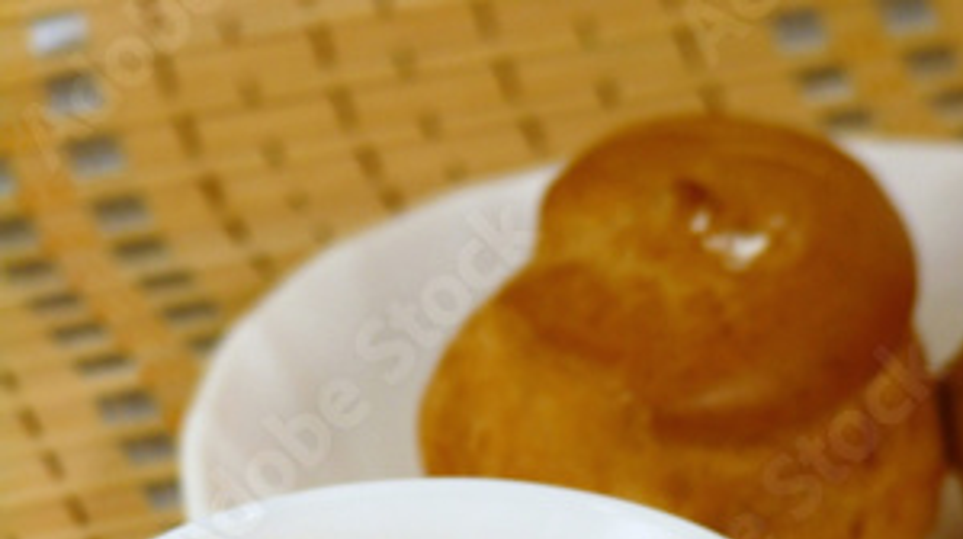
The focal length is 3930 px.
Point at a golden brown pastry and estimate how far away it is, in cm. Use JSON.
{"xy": [711, 354], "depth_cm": 53.2}
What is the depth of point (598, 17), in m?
0.696
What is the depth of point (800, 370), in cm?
53.5
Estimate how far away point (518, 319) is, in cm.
54.1
